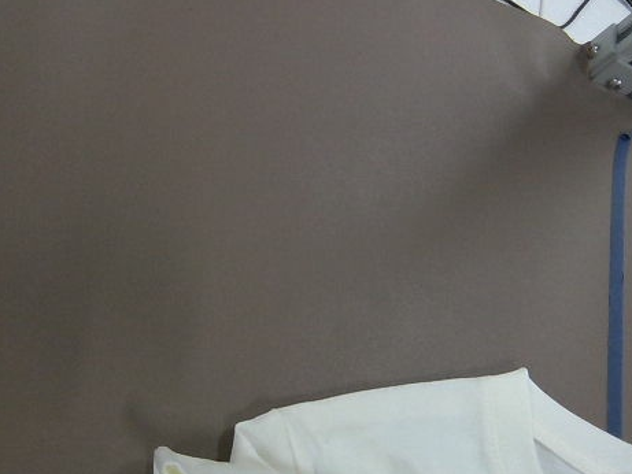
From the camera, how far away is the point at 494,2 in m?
0.43

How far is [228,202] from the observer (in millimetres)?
297

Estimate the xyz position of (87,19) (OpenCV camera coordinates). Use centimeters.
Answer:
(-11.0, -10.5, 30.2)

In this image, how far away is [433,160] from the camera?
0.36 m

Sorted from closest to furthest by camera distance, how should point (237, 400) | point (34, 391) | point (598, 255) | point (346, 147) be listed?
point (34, 391)
point (237, 400)
point (346, 147)
point (598, 255)

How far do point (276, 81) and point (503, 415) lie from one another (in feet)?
0.66

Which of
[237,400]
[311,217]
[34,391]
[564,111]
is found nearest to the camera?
[34,391]

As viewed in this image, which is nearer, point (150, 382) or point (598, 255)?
point (150, 382)

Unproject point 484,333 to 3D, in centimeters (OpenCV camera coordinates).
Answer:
(8.5, 4.9, 32.6)

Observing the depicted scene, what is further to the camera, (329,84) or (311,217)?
(329,84)

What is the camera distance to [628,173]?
416 millimetres

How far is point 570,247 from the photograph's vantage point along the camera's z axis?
0.37 meters

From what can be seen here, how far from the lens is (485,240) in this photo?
0.35 metres

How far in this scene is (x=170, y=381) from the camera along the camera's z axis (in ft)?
0.84

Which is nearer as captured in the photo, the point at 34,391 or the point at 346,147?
the point at 34,391

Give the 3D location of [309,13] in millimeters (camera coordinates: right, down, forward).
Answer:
(-4, -126, 360)

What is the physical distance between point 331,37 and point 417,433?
21.6cm

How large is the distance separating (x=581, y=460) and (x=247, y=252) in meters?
0.20

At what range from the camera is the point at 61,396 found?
9.36 inches

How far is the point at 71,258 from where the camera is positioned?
258mm

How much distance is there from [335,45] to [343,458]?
21.9 centimetres

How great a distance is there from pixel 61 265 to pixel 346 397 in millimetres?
135

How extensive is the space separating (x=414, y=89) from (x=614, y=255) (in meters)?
0.15
